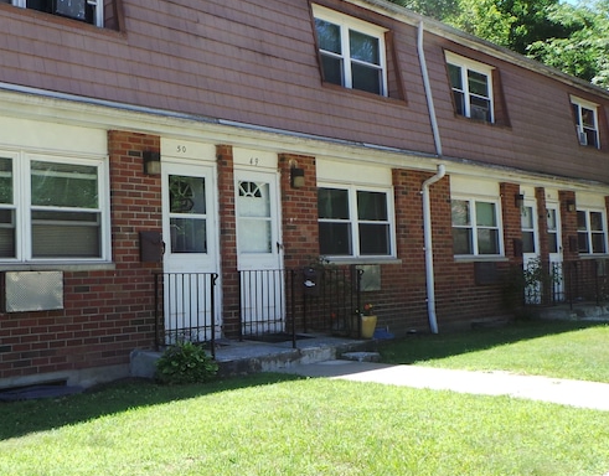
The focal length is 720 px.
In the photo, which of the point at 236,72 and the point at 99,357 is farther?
the point at 236,72

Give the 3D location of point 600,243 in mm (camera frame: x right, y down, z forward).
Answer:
(7124, 134, 17214)

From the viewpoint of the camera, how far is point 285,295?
9.67 m

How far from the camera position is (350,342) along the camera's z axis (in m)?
9.02

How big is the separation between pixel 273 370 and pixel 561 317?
7.57 metres

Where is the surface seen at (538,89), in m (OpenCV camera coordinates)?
(5.07, -3.21, 15.47)

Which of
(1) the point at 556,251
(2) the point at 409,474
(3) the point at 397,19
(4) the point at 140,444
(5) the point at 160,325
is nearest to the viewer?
(2) the point at 409,474

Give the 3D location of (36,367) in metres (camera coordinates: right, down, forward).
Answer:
(-2.61, 1.26, 7.07)

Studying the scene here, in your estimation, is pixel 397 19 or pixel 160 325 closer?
pixel 160 325

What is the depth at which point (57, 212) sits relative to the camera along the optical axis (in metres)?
7.53

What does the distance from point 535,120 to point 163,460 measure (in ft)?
41.6

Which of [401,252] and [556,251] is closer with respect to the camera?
[401,252]

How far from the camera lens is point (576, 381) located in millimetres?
6942

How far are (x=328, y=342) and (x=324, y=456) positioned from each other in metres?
4.62

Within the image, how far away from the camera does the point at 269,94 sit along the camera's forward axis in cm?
953

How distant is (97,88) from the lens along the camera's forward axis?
25.2ft

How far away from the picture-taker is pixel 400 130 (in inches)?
453

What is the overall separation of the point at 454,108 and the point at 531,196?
3186 mm

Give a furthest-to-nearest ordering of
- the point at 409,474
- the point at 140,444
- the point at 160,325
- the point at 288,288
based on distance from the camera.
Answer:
the point at 288,288 > the point at 160,325 > the point at 140,444 > the point at 409,474

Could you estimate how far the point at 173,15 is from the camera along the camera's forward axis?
339 inches

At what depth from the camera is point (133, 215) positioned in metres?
7.96

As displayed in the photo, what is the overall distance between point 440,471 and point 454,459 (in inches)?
9.9

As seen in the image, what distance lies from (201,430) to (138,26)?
16.7ft
